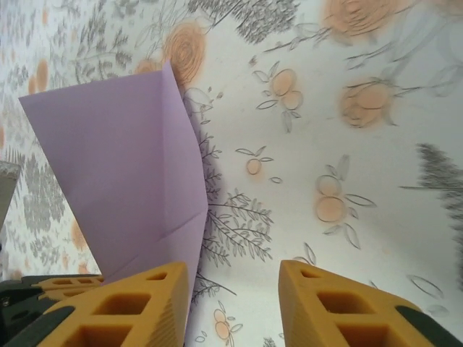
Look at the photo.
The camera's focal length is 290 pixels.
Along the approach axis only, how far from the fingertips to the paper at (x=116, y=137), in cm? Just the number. 8.2
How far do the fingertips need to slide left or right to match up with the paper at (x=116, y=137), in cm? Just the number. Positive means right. -6.5
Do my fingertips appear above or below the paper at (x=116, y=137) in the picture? below
